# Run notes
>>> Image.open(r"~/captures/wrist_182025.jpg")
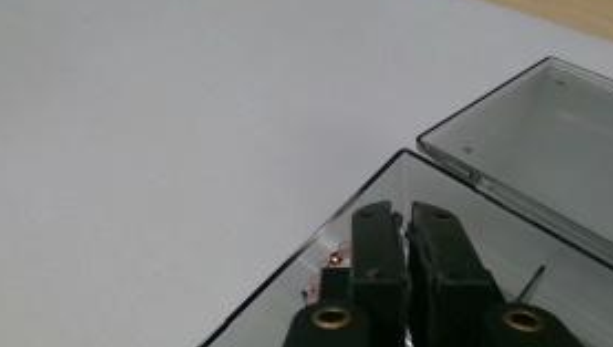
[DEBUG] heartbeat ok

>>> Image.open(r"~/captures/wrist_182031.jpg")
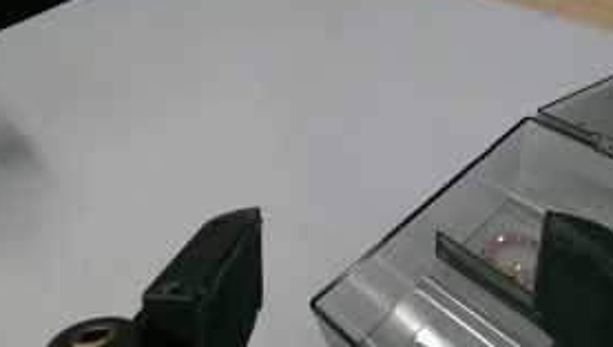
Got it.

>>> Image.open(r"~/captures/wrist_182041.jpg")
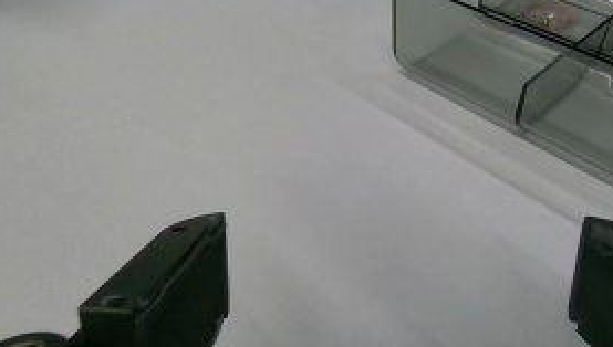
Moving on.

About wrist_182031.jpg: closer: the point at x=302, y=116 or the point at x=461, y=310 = point at x=461, y=310
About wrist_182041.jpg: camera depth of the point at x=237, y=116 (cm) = 20.6
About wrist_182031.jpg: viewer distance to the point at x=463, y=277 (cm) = 19.3
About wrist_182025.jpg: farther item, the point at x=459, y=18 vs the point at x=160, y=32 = point at x=160, y=32
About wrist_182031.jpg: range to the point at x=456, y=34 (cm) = 32.8
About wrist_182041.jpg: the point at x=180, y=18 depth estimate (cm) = 26.9
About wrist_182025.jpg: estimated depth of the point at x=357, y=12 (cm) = 30.7
